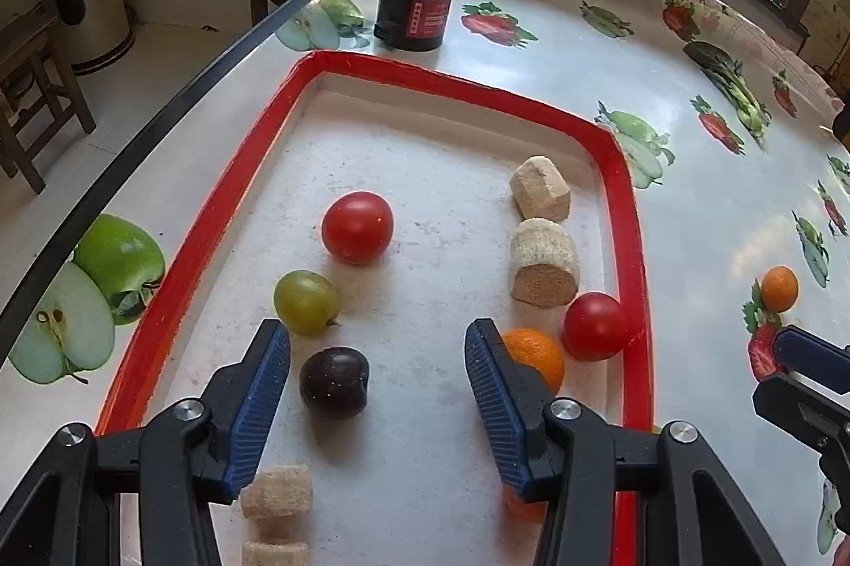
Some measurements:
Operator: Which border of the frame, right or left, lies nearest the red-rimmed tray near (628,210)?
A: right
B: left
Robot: A
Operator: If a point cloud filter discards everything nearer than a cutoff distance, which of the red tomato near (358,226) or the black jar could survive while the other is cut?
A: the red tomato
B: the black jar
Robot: B
